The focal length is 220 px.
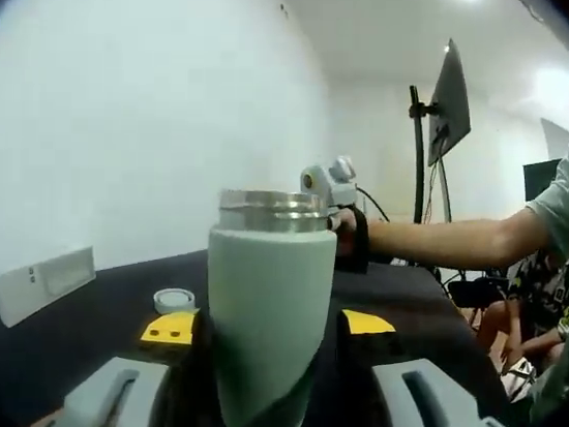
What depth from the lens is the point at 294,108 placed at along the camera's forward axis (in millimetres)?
1283

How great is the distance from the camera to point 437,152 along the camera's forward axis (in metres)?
0.729

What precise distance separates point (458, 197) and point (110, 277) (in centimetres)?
263.4

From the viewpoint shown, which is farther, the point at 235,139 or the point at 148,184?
the point at 235,139

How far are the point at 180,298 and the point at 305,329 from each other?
10.03 inches

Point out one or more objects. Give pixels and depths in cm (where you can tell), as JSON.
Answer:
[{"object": "small round white lid", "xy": [175, 300], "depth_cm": 25.8}, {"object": "white box", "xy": [42, 284]}, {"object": "black table", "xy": [94, 325]}]

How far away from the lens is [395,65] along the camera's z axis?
1.691m

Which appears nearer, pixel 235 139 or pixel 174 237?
pixel 174 237

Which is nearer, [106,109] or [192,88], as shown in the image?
[106,109]

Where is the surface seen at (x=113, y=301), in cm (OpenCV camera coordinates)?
(-25.5, 13.2, 23.3)

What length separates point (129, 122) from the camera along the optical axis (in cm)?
38.7

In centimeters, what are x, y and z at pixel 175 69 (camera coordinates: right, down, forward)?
(-31.1, -42.2, 47.6)

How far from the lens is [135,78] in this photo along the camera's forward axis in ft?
1.198

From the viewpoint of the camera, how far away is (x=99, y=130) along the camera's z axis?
317mm

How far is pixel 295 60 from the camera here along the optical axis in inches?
50.27

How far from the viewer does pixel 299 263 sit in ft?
0.248

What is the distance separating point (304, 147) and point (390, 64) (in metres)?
1.490

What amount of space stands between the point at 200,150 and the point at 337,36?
1820mm
